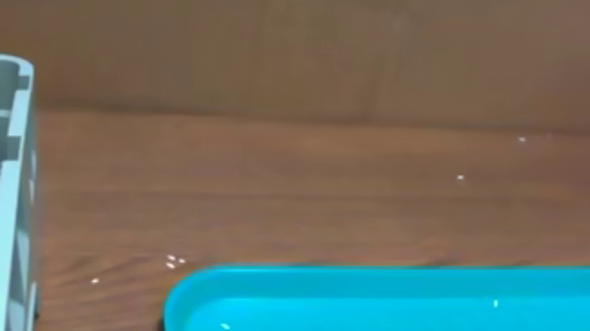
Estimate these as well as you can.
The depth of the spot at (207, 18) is 0.578 m.
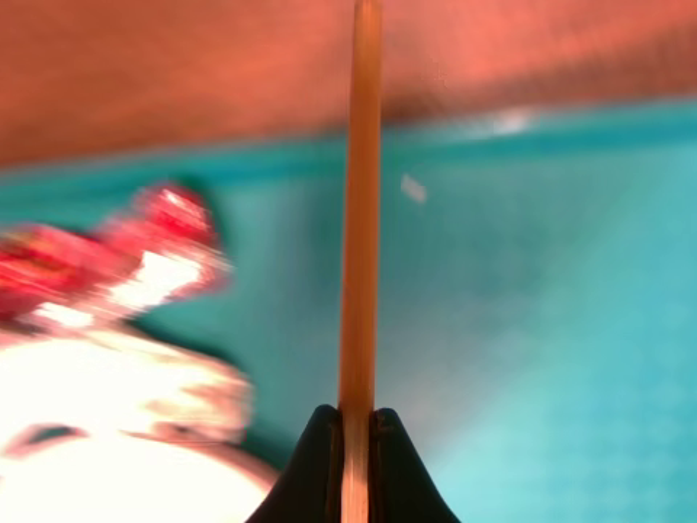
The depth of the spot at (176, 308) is 0.208 m.
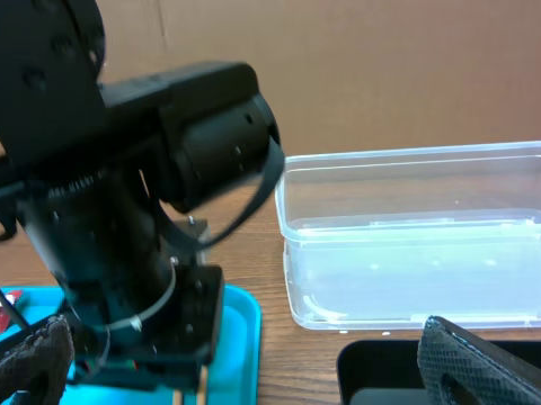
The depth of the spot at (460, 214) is 0.490 m.
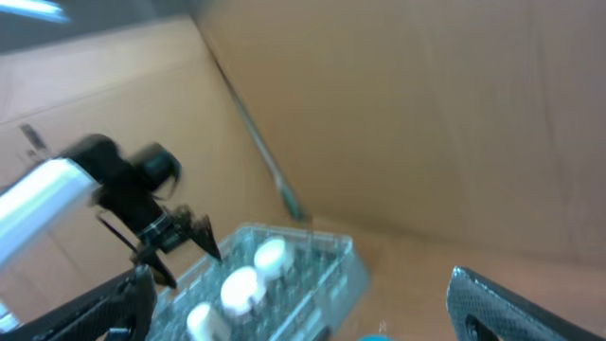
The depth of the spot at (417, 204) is 0.616 m.
